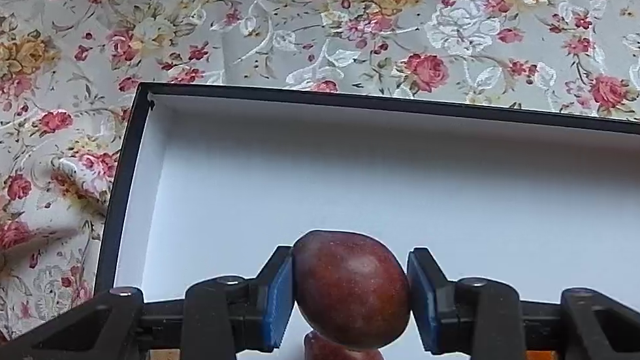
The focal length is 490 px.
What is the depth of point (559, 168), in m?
0.247
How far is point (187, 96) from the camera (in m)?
0.246
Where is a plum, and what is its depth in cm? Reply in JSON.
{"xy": [352, 289], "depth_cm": 12.2}
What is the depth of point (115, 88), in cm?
29.3
